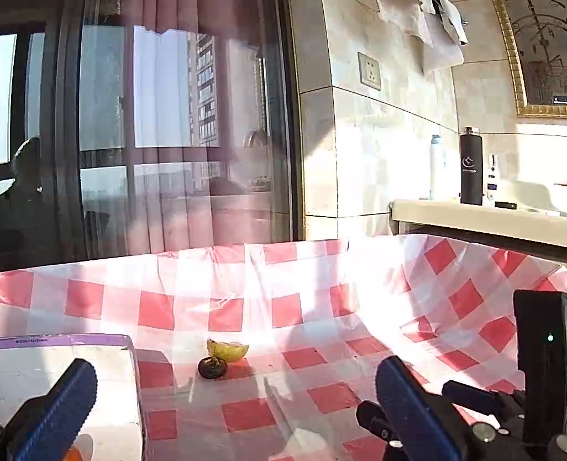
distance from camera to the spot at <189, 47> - 0.66 m.
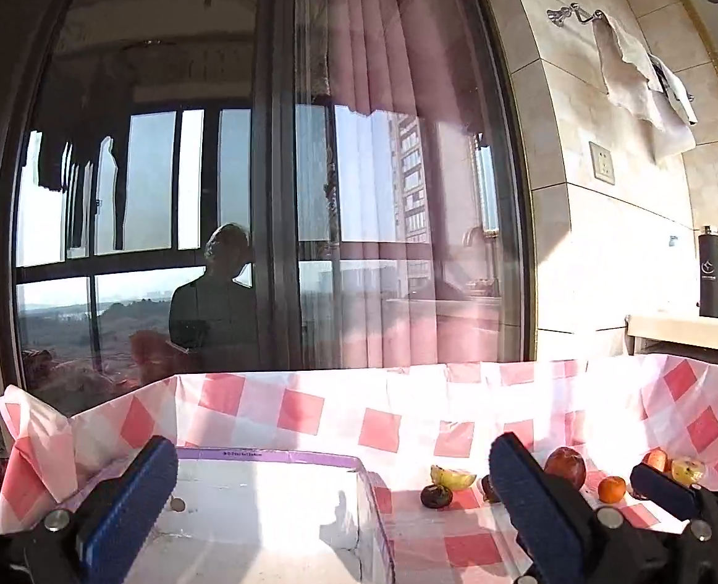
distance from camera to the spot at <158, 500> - 0.08 m.
